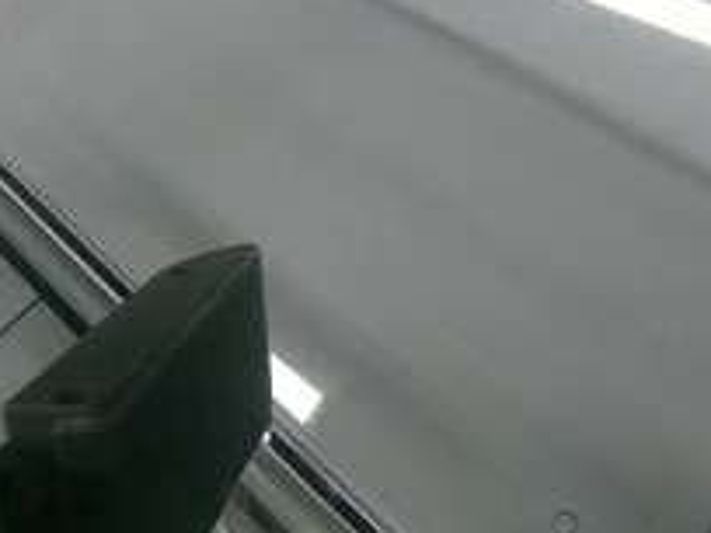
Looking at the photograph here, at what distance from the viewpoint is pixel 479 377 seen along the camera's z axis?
0.147m

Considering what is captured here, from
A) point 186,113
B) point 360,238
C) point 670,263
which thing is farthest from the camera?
point 186,113

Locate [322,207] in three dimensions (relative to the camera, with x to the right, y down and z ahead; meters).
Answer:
(-0.007, -0.014, 0.179)

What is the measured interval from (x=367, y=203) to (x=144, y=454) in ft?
0.369

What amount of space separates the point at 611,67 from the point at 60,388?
14.9 cm

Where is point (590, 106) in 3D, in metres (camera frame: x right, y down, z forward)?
(0.055, -0.038, 0.172)

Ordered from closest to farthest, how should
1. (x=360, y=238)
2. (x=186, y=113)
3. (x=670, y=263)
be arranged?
(x=670, y=263), (x=360, y=238), (x=186, y=113)

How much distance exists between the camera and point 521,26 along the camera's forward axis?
19.0 centimetres

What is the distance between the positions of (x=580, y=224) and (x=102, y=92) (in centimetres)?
13.9

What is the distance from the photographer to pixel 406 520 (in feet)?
0.455

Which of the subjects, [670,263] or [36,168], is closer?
[670,263]

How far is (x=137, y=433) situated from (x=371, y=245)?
0.105m

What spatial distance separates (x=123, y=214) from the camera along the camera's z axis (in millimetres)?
197

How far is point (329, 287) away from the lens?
16.7 centimetres

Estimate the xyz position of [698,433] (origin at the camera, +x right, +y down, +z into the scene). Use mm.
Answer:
(62, 31, 131)

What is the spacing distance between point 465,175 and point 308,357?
5.3cm

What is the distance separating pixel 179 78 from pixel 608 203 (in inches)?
4.84

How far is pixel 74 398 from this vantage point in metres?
0.068

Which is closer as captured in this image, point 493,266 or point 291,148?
point 493,266

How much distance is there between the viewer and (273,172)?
18.9 centimetres

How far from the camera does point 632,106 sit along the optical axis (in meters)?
0.168

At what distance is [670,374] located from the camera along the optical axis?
13.7cm

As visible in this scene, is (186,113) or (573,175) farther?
(186,113)
